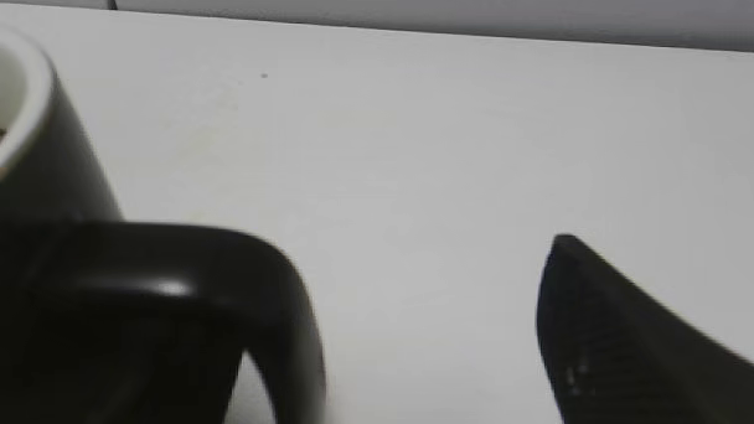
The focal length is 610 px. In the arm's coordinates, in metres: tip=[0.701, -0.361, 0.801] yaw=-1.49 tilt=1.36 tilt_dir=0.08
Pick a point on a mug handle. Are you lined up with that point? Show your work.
Mug handle: at (130, 267)
Where the gripper would land if lowered straight down: (395, 384)
Offset right in the picture ≈ -0.032 m
Offset up in the picture ≈ -0.028 m, after correcting for the viewing angle (in raw pixels, the point is above the landing spot)
Picture right, in the arm's axes = (cos(yaw), sin(yaw)) = (cos(-1.49), sin(-1.49)) = (0.081, -0.997)
Picture up, in the arm's axes = (-sin(yaw), cos(yaw)) = (0.997, 0.081)
Move = offset right * picture right + offset up * picture up = -0.032 * (0.081, -0.997) + (-0.028) * (0.997, 0.081) = (-0.031, 0.030) m
Target = tip + move = (0.701, -0.361) + (-0.031, 0.030) = (0.670, -0.331) m
Distance to move = sqrt((-0.031)^2 + 0.030^2) = 0.043 m
Lined up (within 0.02 m)? 0.043 >= 0.02, so no
